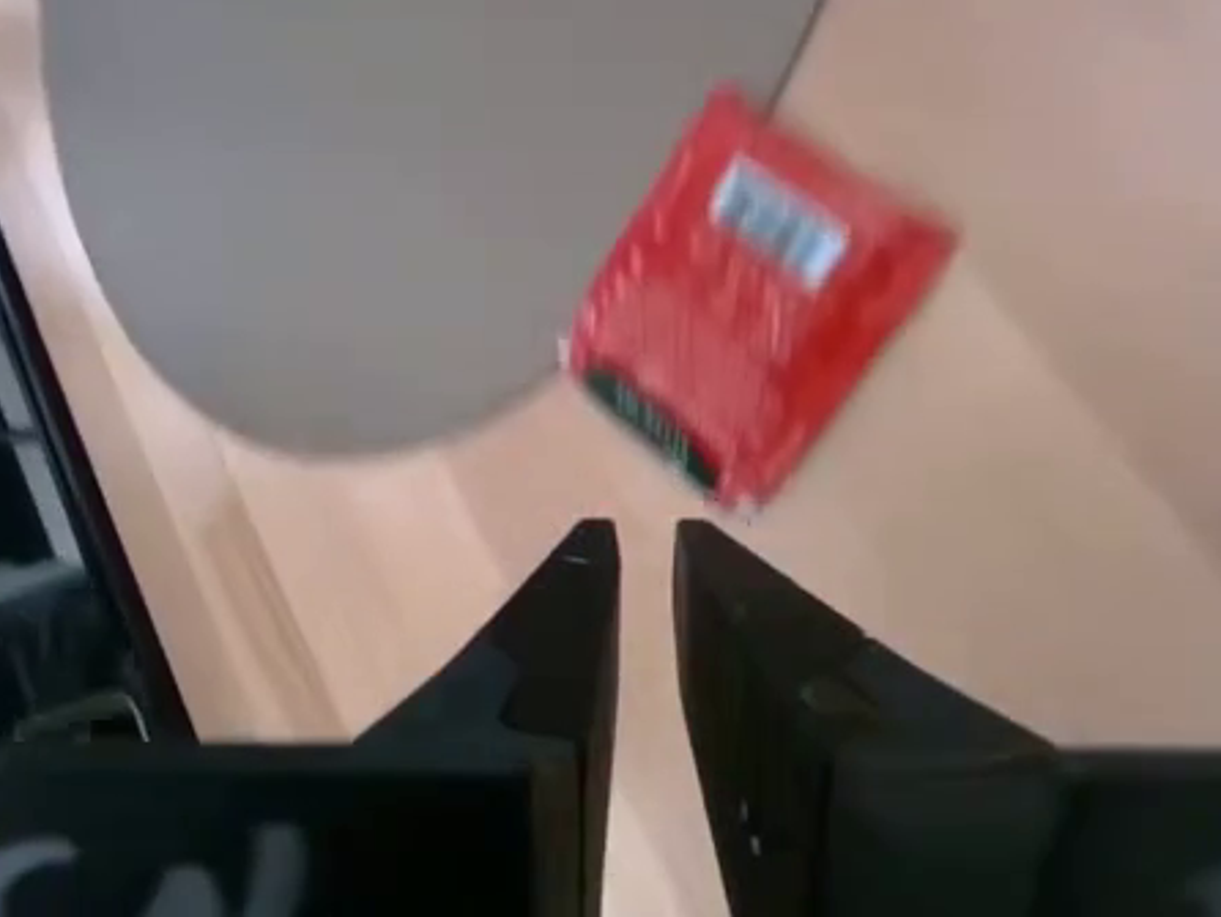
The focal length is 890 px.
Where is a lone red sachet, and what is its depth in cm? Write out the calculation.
Position in the image: (762, 294)
Edge pixels: (652, 442), (836, 167)
Size in pixels = sqrt((836 - 652)^2 + (442 - 167)^2) = 331 px
True size ≈ 7.3 cm
Depth = focal length * true size / size in pixels = 890 * 7.3 / 331 = 19.6 cm
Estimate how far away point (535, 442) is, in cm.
23.5
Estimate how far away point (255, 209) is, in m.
0.31
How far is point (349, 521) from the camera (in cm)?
28.5
